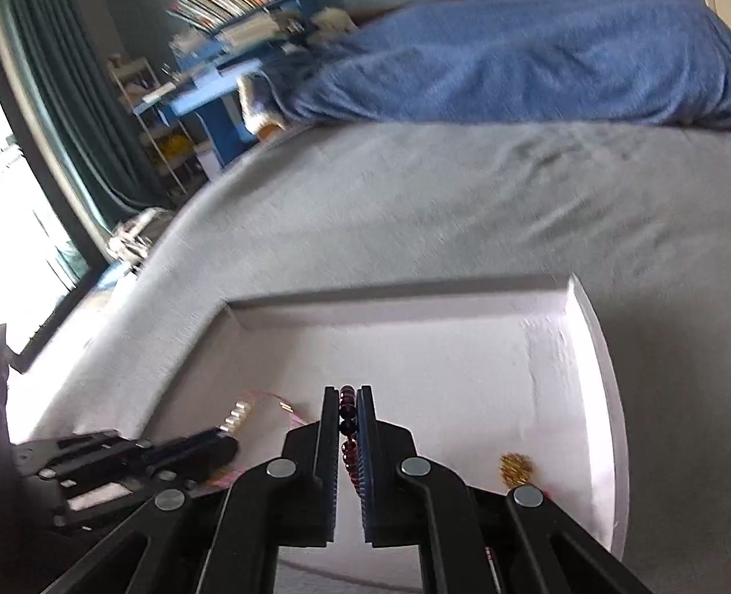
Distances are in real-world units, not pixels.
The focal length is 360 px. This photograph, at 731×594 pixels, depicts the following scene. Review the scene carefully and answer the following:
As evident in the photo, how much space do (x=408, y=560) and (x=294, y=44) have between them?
1455 millimetres

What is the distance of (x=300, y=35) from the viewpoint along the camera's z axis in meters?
1.170

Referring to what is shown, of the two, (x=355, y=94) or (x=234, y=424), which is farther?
(x=355, y=94)

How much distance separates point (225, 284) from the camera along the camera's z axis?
16.00 inches

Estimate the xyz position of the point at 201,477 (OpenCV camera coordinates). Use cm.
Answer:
(-8.5, 9.4, 15.5)

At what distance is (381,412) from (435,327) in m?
0.078

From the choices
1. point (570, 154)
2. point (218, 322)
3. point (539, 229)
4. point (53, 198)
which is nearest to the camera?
point (218, 322)

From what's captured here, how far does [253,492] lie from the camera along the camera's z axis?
0.063m

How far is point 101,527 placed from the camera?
9.4 cm

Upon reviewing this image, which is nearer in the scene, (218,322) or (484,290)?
(484,290)

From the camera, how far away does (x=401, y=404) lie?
0.219 meters

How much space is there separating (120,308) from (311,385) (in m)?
0.365

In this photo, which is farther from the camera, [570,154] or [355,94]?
[355,94]

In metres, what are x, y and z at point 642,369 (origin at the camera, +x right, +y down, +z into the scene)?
(0.187, 0.045, 0.182)

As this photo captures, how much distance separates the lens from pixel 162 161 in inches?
69.80

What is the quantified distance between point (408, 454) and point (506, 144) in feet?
1.894

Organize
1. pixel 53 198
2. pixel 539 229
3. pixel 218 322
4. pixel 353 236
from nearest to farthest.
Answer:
1. pixel 218 322
2. pixel 539 229
3. pixel 353 236
4. pixel 53 198

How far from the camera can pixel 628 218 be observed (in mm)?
302

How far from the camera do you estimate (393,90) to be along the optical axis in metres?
0.767

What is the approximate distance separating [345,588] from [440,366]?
5.98 inches

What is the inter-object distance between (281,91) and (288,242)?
2.102 feet

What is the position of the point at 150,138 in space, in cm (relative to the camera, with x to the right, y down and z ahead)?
(-123.9, -94.8, 166.7)

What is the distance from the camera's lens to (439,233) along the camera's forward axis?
1.201 ft
